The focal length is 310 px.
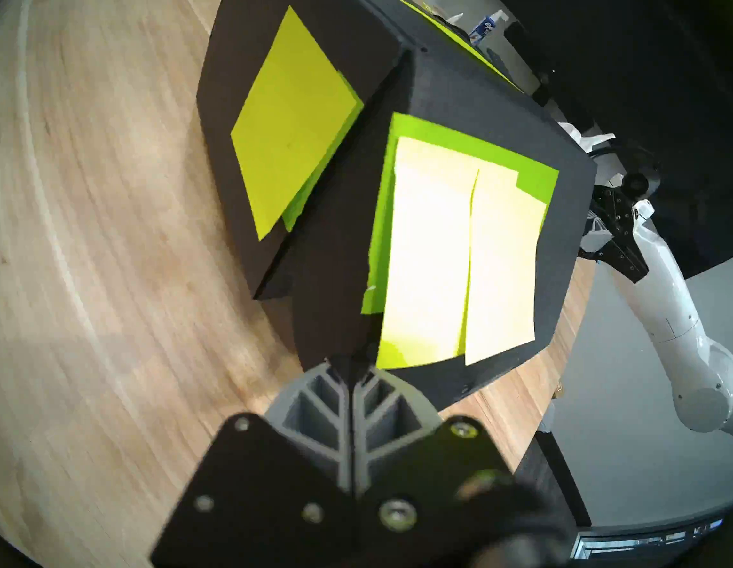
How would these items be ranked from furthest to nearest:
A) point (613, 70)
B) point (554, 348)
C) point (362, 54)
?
point (613, 70) → point (554, 348) → point (362, 54)

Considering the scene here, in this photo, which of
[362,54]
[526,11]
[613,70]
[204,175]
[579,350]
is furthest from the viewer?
[579,350]

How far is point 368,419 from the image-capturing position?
83mm

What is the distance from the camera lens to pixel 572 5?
2.594 feet

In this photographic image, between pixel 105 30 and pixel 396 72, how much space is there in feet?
1.083

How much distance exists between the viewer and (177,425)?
0.539 feet

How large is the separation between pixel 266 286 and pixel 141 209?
10.6 cm

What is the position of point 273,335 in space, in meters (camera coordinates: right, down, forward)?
(-0.066, 0.037, 0.220)

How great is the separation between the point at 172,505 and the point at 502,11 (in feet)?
4.737

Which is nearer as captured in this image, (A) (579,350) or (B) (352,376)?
(B) (352,376)

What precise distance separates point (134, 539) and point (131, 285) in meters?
0.146

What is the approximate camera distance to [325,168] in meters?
0.122

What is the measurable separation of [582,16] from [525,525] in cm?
136.5

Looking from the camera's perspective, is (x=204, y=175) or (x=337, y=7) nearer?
(x=337, y=7)

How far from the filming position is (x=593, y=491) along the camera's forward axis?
1571 millimetres

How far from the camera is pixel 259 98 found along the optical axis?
0.150m

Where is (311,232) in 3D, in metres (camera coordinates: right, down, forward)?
(-0.025, -0.023, 0.139)

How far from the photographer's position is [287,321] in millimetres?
224

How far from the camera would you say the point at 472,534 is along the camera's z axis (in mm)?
45

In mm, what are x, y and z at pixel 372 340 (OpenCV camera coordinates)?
(3, 23, 128)

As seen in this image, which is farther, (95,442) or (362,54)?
(95,442)

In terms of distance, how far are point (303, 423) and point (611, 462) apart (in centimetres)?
212.4

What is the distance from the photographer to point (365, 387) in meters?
0.096
